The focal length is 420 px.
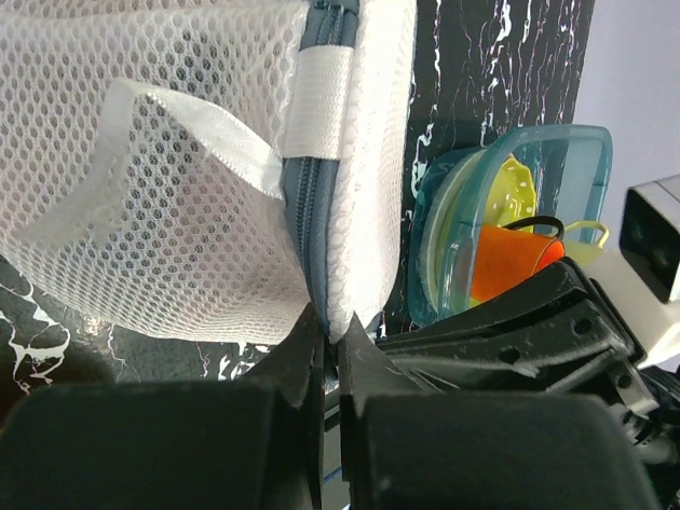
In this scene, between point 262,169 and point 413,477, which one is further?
point 262,169

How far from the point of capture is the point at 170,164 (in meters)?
0.12

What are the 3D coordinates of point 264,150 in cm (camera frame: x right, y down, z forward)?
(-1.9, -2.6, 10.6)

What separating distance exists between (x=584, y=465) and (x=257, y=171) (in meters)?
0.09

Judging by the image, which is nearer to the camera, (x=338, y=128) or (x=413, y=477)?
(x=413, y=477)

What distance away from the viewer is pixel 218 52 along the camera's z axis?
11.0cm

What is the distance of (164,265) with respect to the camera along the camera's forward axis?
0.14 metres

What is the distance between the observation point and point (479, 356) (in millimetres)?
190

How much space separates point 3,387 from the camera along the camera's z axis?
0.696ft

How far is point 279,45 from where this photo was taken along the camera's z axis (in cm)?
10.1

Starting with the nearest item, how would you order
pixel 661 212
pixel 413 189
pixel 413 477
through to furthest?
pixel 413 477, pixel 661 212, pixel 413 189

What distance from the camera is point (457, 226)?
34.6 cm

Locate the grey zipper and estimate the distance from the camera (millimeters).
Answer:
(304, 218), 104 millimeters

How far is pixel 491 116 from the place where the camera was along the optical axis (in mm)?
481

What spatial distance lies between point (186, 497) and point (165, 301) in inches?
4.91

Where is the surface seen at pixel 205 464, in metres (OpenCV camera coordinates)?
(-0.010, 0.016, 0.031)

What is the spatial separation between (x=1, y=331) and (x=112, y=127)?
15.5 centimetres

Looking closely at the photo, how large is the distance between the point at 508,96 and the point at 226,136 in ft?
1.57
